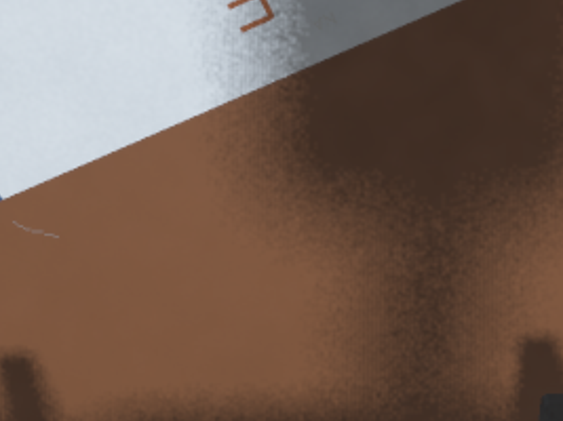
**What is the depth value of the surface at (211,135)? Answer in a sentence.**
Along the camera's viewing axis, the surface at (211,135) is 13.0 cm out.

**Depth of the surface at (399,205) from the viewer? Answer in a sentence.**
The surface at (399,205) is at a depth of 13.4 cm.

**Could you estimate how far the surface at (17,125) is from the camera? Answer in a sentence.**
The z-distance from the camera to the surface at (17,125) is 13.0 cm.

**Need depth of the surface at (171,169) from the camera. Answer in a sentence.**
The range from the camera to the surface at (171,169) is 13.3 cm.

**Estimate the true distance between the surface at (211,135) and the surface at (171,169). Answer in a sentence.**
Going straight from the surface at (211,135) to the surface at (171,169) covers 0.7 cm.

